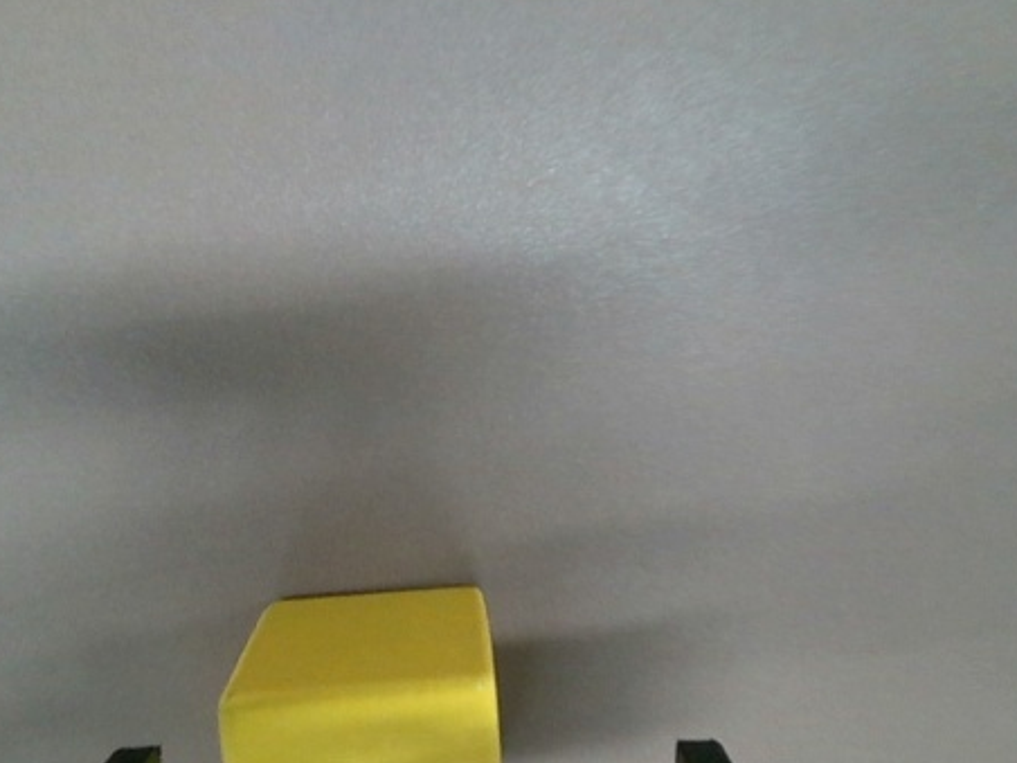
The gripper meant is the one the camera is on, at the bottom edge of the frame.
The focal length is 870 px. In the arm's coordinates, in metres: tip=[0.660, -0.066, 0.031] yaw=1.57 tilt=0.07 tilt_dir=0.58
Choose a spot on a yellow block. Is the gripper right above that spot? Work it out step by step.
Yellow block: pixel (361, 698)
Going straight down, the gripper lands at: (420, 759)
Error right in the picture ~ -0.011 m
Error up in the picture ~ 0.015 m
Picture right, in the arm's axes = (cos(yaw), sin(yaw)) = (cos(1.57), sin(1.57)) = (0.001, 1.000)
Picture up, in the arm's axes = (-sin(yaw), cos(yaw)) = (-1.000, 0.001)
Move = error right * picture right + error up * picture up = -0.011 * (0.001, 1.000) + 0.015 * (-1.000, 0.001) = (-0.015, -0.011) m
New position = tip + move = (0.660, -0.066) + (-0.015, -0.011) = (0.645, -0.077) m
Distance to move = sqrt((-0.015)**2 + (-0.011)**2) = 0.019 m
Lined up (within 0.02 m)? 0.019 < 0.02, so yes
